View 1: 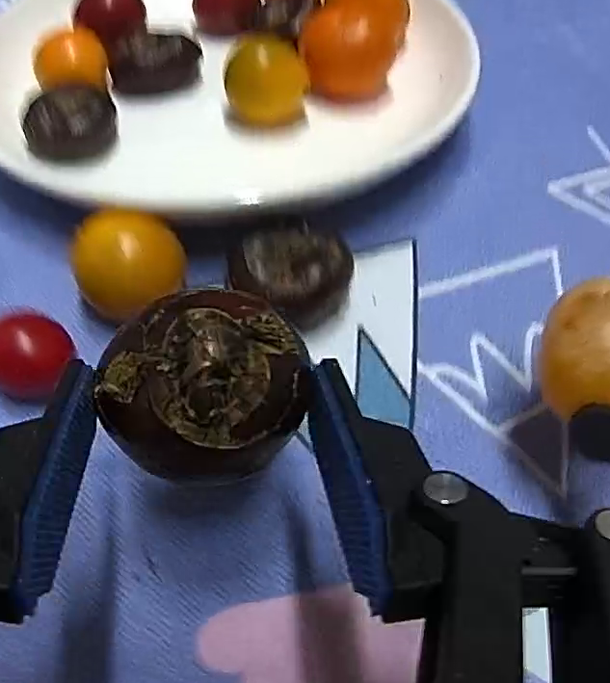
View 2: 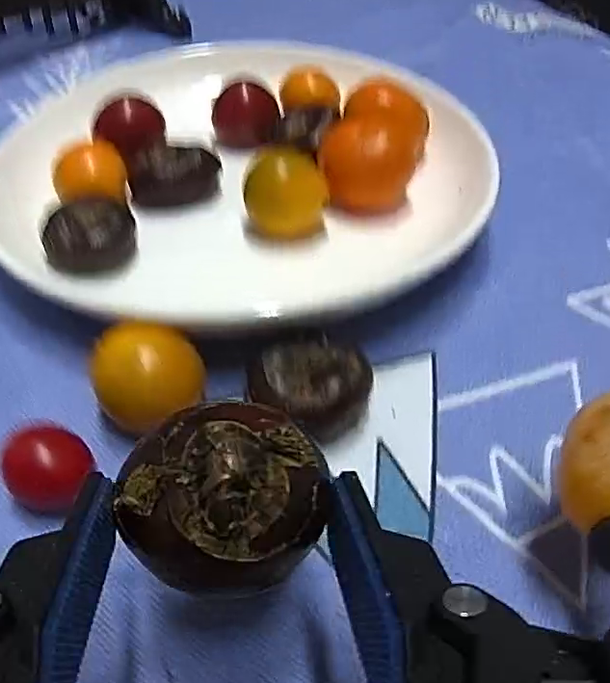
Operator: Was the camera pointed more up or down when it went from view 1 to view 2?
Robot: Up
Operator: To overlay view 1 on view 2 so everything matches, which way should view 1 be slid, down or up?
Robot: Down
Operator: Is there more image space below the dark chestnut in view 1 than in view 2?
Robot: Yes
